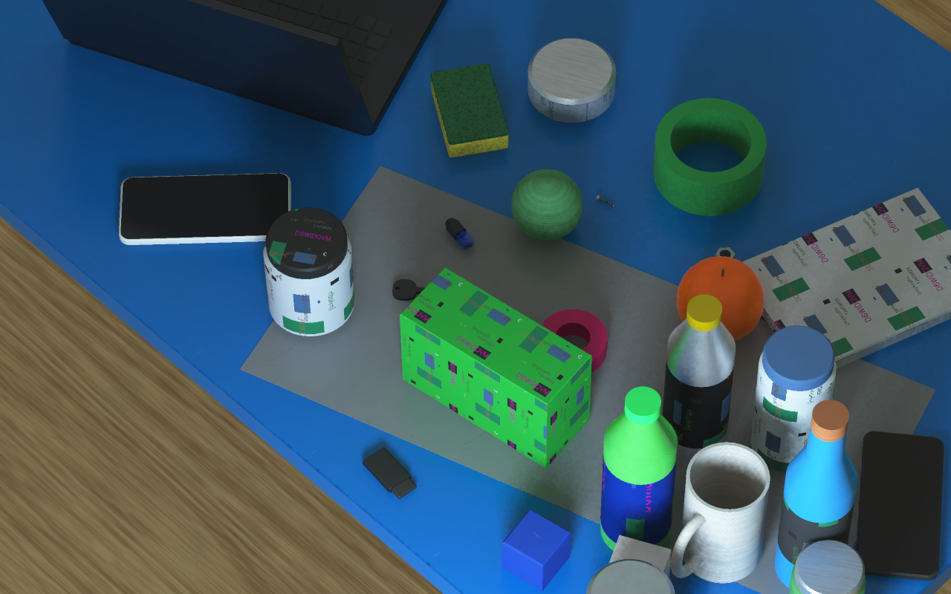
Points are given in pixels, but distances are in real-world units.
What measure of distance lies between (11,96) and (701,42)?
2.220 feet

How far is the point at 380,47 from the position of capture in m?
3.111

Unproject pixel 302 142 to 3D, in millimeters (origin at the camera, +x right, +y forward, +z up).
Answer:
(-166, 3056, 148)

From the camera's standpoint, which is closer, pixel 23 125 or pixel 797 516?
pixel 797 516

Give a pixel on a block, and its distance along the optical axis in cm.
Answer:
[536,549], 273.0 cm

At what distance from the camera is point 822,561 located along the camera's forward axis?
2.657 metres

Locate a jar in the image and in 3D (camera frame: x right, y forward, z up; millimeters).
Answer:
(790, 392), at (270, 2726, -82)

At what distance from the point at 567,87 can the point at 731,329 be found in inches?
12.88

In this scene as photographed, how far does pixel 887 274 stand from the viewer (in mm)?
2938

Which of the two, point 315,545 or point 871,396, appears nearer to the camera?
point 871,396

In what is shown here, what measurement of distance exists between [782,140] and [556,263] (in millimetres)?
263

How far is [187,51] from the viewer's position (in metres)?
3.027

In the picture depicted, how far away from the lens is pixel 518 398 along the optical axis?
2773 mm

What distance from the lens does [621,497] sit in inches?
106.40

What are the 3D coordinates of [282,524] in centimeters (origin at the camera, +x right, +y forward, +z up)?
(-23.7, 391.2, -28.0)

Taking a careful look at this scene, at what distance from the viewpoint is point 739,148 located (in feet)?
9.959

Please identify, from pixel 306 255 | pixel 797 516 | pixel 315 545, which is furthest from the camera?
pixel 315 545

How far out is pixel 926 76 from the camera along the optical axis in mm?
3099

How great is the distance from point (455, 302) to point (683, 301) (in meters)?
0.215
